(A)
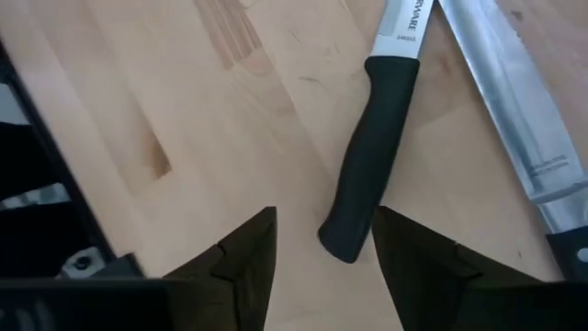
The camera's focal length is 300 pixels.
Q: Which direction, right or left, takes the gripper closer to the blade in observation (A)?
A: right
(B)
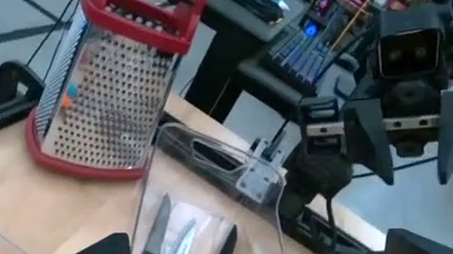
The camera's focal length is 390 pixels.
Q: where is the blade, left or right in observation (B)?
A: left
